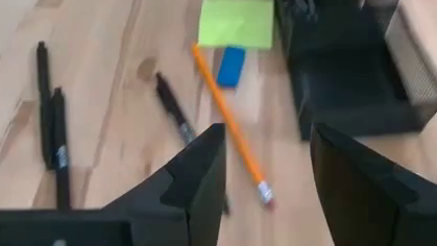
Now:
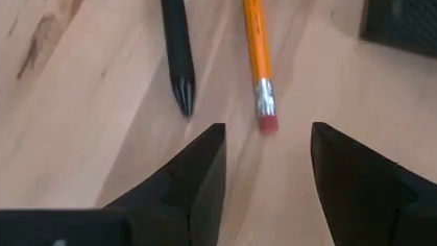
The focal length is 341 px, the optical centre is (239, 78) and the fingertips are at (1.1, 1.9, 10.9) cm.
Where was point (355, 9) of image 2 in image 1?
[293, 126]
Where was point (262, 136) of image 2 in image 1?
[270, 215]
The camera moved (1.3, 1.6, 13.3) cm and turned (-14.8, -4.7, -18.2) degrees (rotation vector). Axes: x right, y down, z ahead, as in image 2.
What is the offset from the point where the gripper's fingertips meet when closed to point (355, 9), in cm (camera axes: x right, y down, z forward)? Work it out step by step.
Same point in image 1: (293, 126)
Lens distortion: small
With the camera's turn undone = (293, 126) rotated by (14.8, 4.7, 18.2) degrees = (317, 58)
Parallax in y = 58 − 9 = 49 px
Pixels from centre = 58 − 78 = -20 px
Depth = (focal length × move down − pixels from centre × move ahead) ÷ parallax = (341 × 1.6 − (-20) × 13.3) ÷ 49 = (545.6 − (-266)) ÷ 49 = 811.6 ÷ 49 = 16.6 cm
Right of the camera = (x − centre x) × depth ÷ focal length = (355 − 239) × 16.6 ÷ 341 = 5.6 cm
Down from the camera = (y − centre y) × depth ÷ focal length = (9 − 78) × 16.6 ÷ 341 = -3.4 cm
Offset = (right, down, depth) − fingertips = (5.6, -3.4, 16.6) − (1.1, 1.9, 10.9) = (4.5, -5.3, 5.7) cm
Between the fingers? no
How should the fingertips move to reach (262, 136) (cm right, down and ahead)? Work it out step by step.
Same point in image 1: (270, 215)
Lens distortion: small
With the camera's turn undone = (270, 215) rotated by (14.8, 4.7, 18.2) degrees = (267, 129)
Parallax in y = 129 − 136 = -7 px, too small to triangulate
Estimated depth ≈ 13.5 cm
Right of the camera = (x − centre x) × depth ÷ focal length = (262 − 239) × 13.5 ÷ 341 = 0.9 cm
Down from the camera = (y − centre y) × depth ÷ focal length = (136 − 78) × 13.5 ÷ 341 = 2.3 cm
Offset = (right, down, depth) − fingertips = (0.9, 2.3, 13.5) − (1.1, 1.9, 10.9) = (-0.2, 0.4, 2.6) cm
Between the fingers? no
